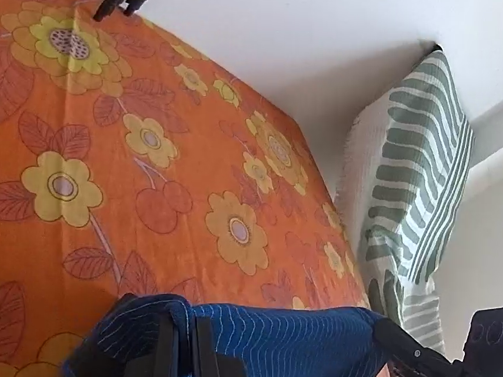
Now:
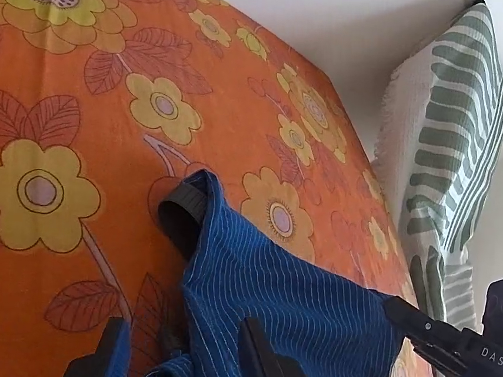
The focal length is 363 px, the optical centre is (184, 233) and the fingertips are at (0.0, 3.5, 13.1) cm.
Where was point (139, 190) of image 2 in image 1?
[130, 195]
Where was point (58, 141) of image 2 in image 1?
[75, 155]
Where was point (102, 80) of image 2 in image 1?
[106, 117]
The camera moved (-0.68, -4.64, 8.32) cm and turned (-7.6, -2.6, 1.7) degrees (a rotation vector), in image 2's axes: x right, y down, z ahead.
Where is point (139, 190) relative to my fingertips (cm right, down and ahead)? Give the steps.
In image 1: (130, 195)
Lens distortion: small
Without the rotation = (130, 195) rotated by (7.6, 2.6, -1.7) degrees = (144, 147)
Shift in y = 147 - 190 = -43 px
Pixels from centre = 147 - 233 = -86 px
Depth = (focal length * move down - pixels from centre * move ahead) / shift = (363 * (-4.64) - (-86) * 8.32) / (-43) = (-1684.32 - (-715.52)) / (-43) = -968.8 / (-43) = 22.5 cm
Right of the camera = (x - centre x) * depth / focal length = (139 - 184) * 22.5 / 363 = -2.8 cm
Down from the camera = (y - centre y) * depth / focal length = (190 - 233) * 22.5 / 363 = -2.7 cm
Offset = (right, down, depth) - fingertips = (-2.8, -2.7, 22.5) - (0.0, 3.5, 13.1) = (-2.8, -6.2, 9.4) cm
Between the fingers? no
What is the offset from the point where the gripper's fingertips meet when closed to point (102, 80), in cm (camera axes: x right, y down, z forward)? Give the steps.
In image 1: (106, 117)
Lens distortion: too large to triangulate
Depth by eye ≈ 24.1 cm
Right of the camera ≈ -5.9 cm
Down from the camera ≈ -11.0 cm
Offset = (right, down, depth) - fingertips = (-5.9, -11.0, 24.1) - (0.0, 3.5, 13.1) = (-5.9, -14.5, 11.0) cm
Between the fingers? no
